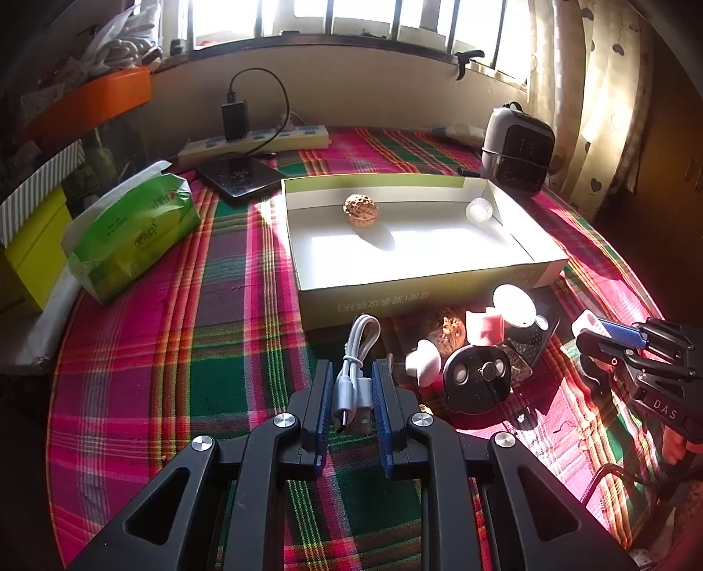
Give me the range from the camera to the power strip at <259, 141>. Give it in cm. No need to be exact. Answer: I'd estimate 36 centimetres.
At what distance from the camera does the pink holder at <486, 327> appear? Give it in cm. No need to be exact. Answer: Approximately 13 centimetres.
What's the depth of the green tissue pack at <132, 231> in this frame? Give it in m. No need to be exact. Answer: Depth: 0.17 metres.
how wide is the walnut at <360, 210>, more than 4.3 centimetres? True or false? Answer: false
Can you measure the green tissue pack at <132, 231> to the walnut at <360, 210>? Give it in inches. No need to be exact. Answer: Roughly 8 inches.
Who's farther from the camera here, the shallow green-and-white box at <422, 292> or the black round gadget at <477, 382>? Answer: The shallow green-and-white box is further away.
